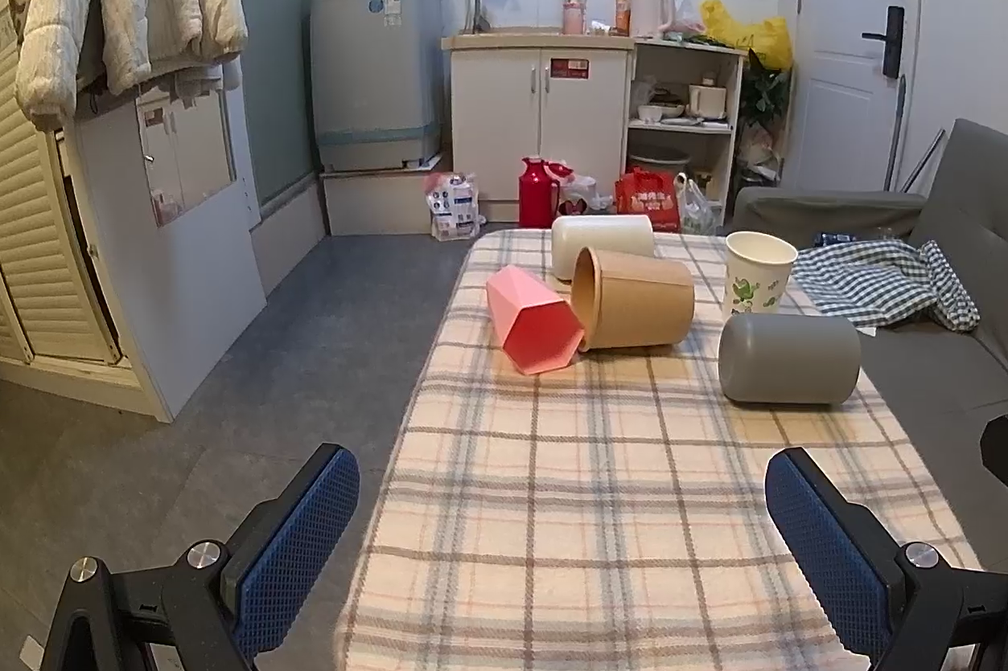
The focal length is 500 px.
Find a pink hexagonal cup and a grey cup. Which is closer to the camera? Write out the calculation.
Pink hexagonal cup: at (535, 321), depth ≈ 37.9 cm
Grey cup: at (790, 359), depth ≈ 33.7 cm
Compare the depths: 33.7 < 37.9
Closer: grey cup
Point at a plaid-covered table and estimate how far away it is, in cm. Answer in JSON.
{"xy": [619, 522], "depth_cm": 27.6}
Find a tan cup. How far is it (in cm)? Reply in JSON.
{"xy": [635, 299], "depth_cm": 38.8}
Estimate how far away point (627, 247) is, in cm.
50.6
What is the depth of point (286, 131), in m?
1.604
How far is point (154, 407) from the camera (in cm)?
93.0
